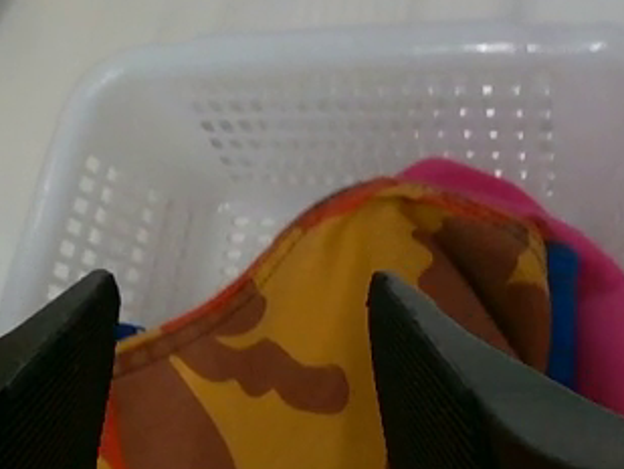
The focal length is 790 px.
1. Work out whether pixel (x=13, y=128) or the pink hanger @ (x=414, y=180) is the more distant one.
Pink hanger not visible.
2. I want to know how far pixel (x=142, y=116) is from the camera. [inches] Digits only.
14.6
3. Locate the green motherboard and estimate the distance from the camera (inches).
Not in frame.
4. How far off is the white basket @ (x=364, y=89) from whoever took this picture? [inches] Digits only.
13.0
